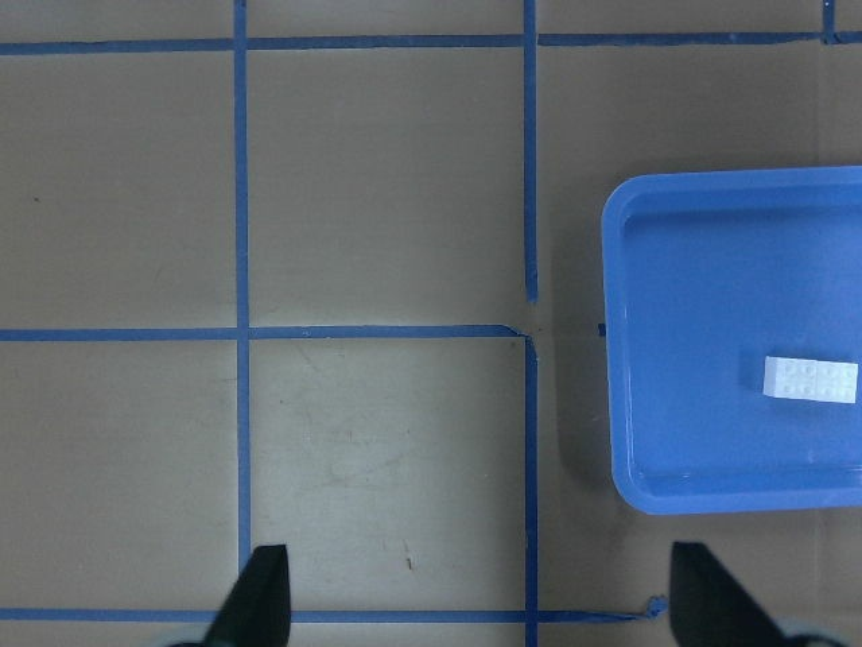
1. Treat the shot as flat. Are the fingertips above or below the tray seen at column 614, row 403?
The fingertips appear below the tray seen at column 614, row 403 in the shot.
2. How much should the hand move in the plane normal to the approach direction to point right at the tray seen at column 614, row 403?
Move the gripper 0.128 m right and 0.038 m down.
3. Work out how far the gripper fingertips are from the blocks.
Distance is 0.442 m.
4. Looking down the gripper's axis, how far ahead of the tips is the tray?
Close to 0.324 m.
